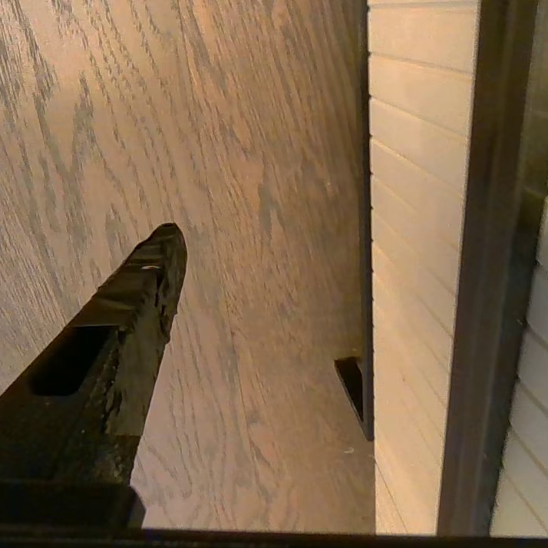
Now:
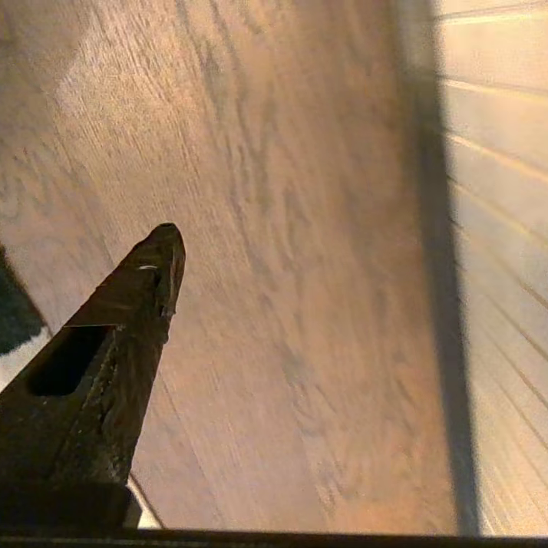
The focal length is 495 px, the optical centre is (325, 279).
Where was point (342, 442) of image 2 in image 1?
[181, 509]
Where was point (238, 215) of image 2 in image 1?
[39, 247]
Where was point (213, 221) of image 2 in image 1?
[3, 252]
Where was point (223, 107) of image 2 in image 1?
[13, 108]
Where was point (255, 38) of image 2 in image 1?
[58, 22]
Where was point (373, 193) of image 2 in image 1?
[220, 232]
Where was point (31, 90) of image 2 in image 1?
out of view
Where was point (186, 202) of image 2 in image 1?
out of view
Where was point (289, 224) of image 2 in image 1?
[111, 262]
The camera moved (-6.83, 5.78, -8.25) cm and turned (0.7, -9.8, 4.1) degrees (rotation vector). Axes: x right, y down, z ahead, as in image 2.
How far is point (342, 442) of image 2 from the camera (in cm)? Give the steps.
In image 1: (181, 509)
Lens distortion: small
Corrected for the turn = (181, 509) rotated by (-0.7, 9.8, -4.1) degrees = (285, 516)
Parallax in y = 516 - 442 = 74 px
Pixels from centre = 516 - 279 = 237 px
Depth = (focal length * move down - pixels from centre * move ahead) / parallax = (495 * 5.78 - 237 * (-8.25)) / 74 = (2861.1 - (-1955.25)) / 74 = 4816.35 / 74 = 65.1 cm
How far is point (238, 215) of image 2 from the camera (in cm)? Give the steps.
In image 1: (39, 247)
Lens distortion: small
Corrected for the turn = (39, 247) rotated by (-0.7, 9.8, -4.1) degrees = (142, 271)
Parallax in x = 142 - 238 = -96 px
Pixels from centre = 142 - 325 = -183 px
Depth = (focal length * move right - pixels from centre * move ahead) / parallax = (495 * (-6.83) - (-183) * (-8.25)) / (-96) = (-3380.85 - 1509.75) / (-96) = -4890.6 / (-96) = 50.9 cm
